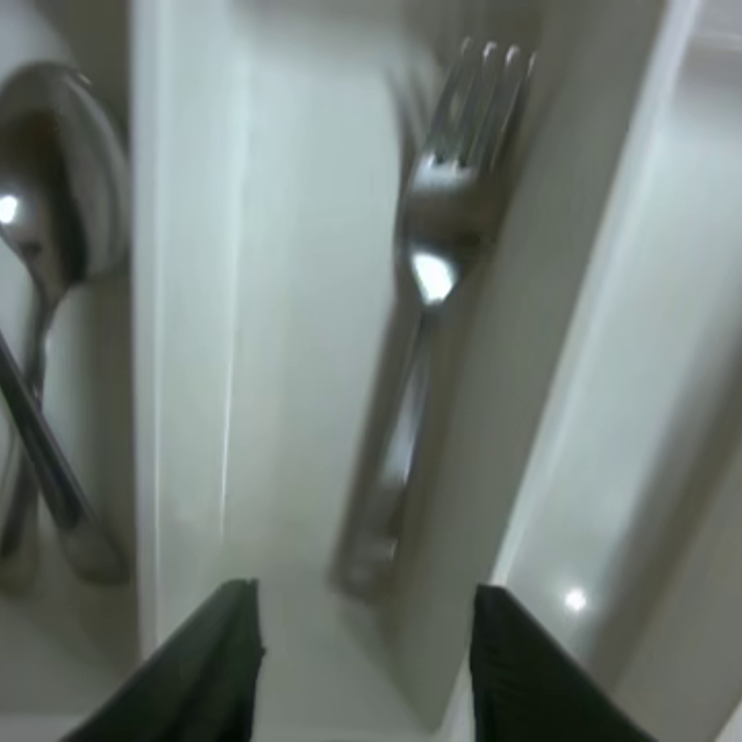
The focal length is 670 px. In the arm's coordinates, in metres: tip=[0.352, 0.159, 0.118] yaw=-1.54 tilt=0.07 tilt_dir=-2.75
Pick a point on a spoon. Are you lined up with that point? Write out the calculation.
Spoon: pixel (56, 157)
Where the gripper would land: (350, 288)
Offset right in the picture ≈ -0.076 m
Offset up in the picture ≈ 0.041 m
Picture right, in the arm's axes = (cos(yaw), sin(yaw)) = (cos(-1.54), sin(-1.54)) = (0.031, -1.000)
Picture up, in the arm's axes = (-sin(yaw), cos(yaw)) = (1.000, 0.031)
Move = offset right × picture right + offset up × picture up = -0.076 × (0.031, -1.000) + 0.041 × (1.000, 0.031) = (0.039, 0.077) m
Target = tip + move = (0.352, 0.159) + (0.039, 0.077) = (0.391, 0.236) m
Distance to move = √(0.039² + 0.077²) = 0.086 m
Lined up (within 0.02 m)? 0.086 ≥ 0.02, so no
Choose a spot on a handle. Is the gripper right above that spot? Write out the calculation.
Handle: pixel (97, 559)
Where the gripper would land: (350, 288)
Offset right in the picture ≈ -0.094 m
Offset up in the picture ≈ -0.105 m
Picture right, in the arm's axes = (cos(yaw), sin(yaw)) = (cos(-1.54), sin(-1.54)) = (0.031, -1.000)
Picture up, in the arm's axes = (-sin(yaw), cos(yaw)) = (1.000, 0.031)
Move = offset right × picture right + offset up × picture up = -0.094 × (0.031, -1.000) + (-0.105) × (1.000, 0.031) = (-0.108, 0.091) m
Target = tip + move = (0.352, 0.159) + (-0.108, 0.091) = (0.244, 0.250) m
Distance to move = √((-0.108)² + 0.091²) = 0.141 m
Lined up (within 0.02 m)? 0.141 ≥ 0.02, so no
